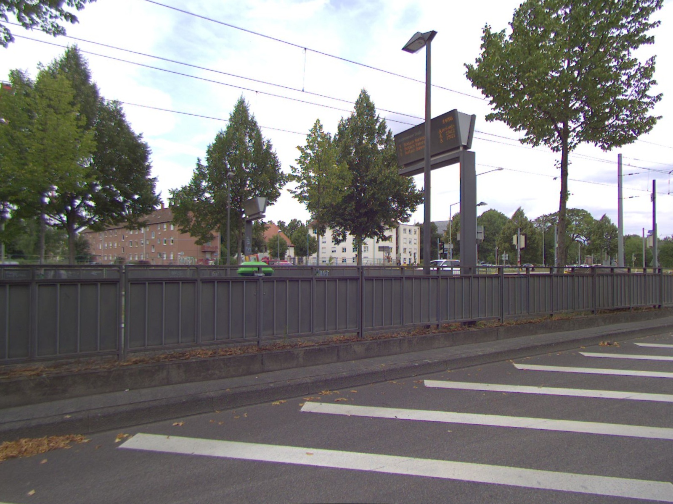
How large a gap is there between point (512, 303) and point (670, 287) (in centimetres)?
607

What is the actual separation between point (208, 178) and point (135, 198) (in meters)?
4.62

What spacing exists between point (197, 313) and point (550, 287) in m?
6.37

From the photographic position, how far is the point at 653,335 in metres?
7.63

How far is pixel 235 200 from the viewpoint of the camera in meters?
29.4

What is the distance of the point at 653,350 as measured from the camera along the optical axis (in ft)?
21.1

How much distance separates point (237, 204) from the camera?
2912cm

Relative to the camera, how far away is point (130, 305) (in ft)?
13.9

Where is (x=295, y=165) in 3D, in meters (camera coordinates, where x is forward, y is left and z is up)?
(18.23, 1.80, 3.65)

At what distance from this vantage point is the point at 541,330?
7.12m

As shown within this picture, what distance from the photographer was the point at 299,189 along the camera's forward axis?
733 inches

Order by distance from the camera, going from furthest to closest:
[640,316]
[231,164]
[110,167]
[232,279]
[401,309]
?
1. [231,164]
2. [110,167]
3. [640,316]
4. [401,309]
5. [232,279]

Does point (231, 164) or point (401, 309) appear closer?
point (401, 309)

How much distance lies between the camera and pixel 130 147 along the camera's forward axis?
77.7ft

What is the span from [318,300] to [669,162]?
101ft

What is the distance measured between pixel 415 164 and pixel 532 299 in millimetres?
3208

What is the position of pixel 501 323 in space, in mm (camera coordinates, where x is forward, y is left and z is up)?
(6826, -2747, -1144)

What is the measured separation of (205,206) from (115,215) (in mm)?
5271

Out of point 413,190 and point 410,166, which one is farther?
point 413,190

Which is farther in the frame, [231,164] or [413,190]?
[413,190]

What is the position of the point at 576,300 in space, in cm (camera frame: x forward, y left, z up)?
(817, -482, -93)

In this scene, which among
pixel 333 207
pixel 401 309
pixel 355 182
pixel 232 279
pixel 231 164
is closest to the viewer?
pixel 232 279

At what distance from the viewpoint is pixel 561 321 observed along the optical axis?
7.62 m
